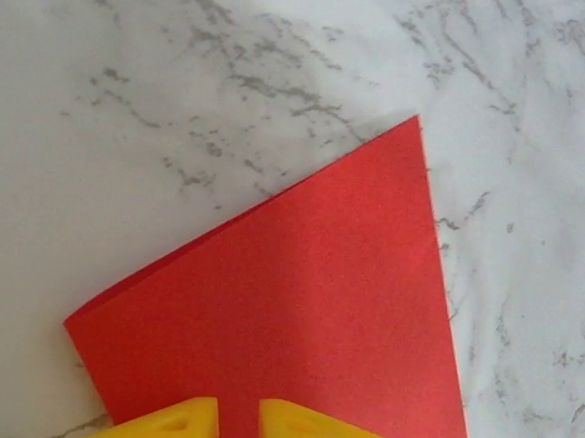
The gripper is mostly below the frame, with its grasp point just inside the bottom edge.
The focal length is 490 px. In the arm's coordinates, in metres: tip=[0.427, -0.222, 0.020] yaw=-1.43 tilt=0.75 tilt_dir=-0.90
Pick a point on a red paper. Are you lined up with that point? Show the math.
Red paper: at (309, 301)
Spot straight below the gripper: (229, 418)
Gap right in the picture: about 0.021 m
Gap up in the picture: about 0.021 m
Picture right, in the arm's axes = (cos(yaw), sin(yaw)) = (cos(-1.43), sin(-1.43)) = (0.140, -0.990)
Picture up, in the arm's axes = (-sin(yaw), cos(yaw)) = (0.990, 0.140)
Move = gap right * picture right + gap up * picture up = 0.021 * (0.140, -0.990) + 0.021 * (0.990, 0.140) = (0.024, -0.018) m
Target = tip + move = (0.427, -0.222) + (0.024, -0.018) = (0.451, -0.240) m
Distance to move = sqrt(0.024^2 + (-0.018)^2) = 0.030 m
Lined up (within 0.02 m)? 0.030 >= 0.02, so no
